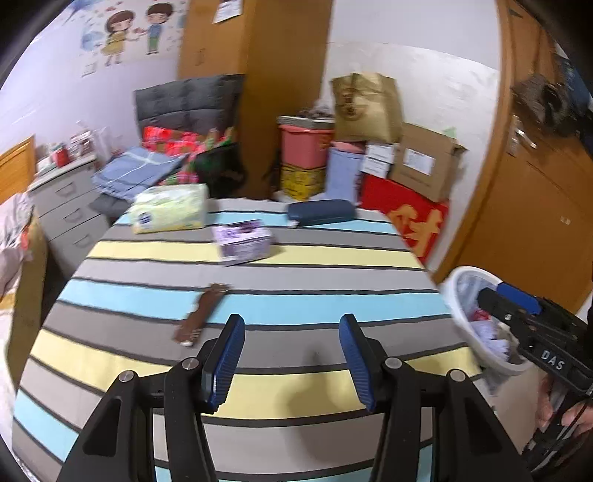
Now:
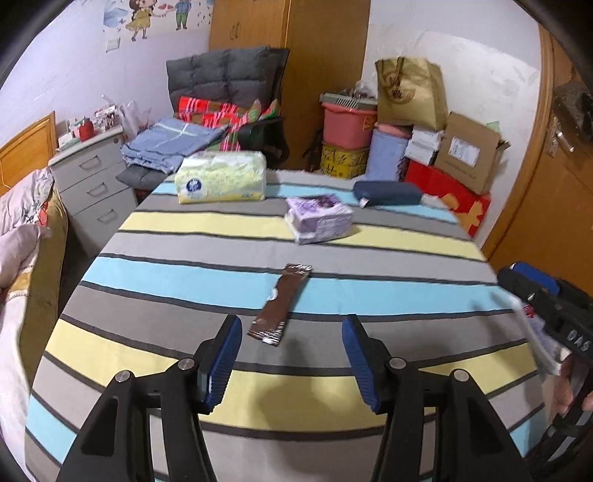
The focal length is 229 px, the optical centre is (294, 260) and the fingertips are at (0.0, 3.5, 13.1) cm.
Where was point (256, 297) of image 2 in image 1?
[182, 310]
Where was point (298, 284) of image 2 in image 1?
[215, 299]
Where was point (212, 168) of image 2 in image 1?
[159, 202]
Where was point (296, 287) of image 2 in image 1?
[213, 302]
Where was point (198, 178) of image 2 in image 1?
[148, 212]
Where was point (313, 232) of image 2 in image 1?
[234, 255]
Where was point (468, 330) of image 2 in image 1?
[386, 337]
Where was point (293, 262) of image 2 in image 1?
[218, 281]
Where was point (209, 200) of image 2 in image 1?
[158, 230]
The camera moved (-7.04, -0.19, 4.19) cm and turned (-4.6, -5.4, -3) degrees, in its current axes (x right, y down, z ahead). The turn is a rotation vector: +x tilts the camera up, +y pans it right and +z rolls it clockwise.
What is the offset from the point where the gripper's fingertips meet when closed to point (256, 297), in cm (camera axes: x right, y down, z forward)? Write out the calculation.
Same point in image 1: (182, 310)
Lens distortion: too large to triangulate
Estimated depth ≈ 20.4 cm
Right of the camera = (x - centre x) · depth / focal length = (256 - 294) · 20.4 / 229 = -3.4 cm
Down from the camera = (y - centre y) · depth / focal length = (297 - 260) · 20.4 / 229 = 3.3 cm
Offset = (right, down, depth) - fingertips = (-3.4, 3.3, 20.4) - (0.0, 3.5, 13.1) = (-3.4, -0.2, 7.3) cm
Would closing now pinch that exact spot? no
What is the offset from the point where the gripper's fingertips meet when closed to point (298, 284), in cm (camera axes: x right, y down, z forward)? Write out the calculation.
Same point in image 1: (215, 299)
Lens distortion: too large to triangulate
Estimated depth ≈ 21.2 cm
Right of the camera = (x - centre x) · depth / focal length = (298 - 294) · 21.2 / 229 = 0.4 cm
Down from the camera = (y - centre y) · depth / focal length = (284 - 260) · 21.2 / 229 = 2.2 cm
Offset = (right, down, depth) - fingertips = (0.4, 2.2, 21.2) - (0.0, 3.5, 13.1) = (0.4, -1.3, 8.1) cm
Would closing now pinch that exact spot? no
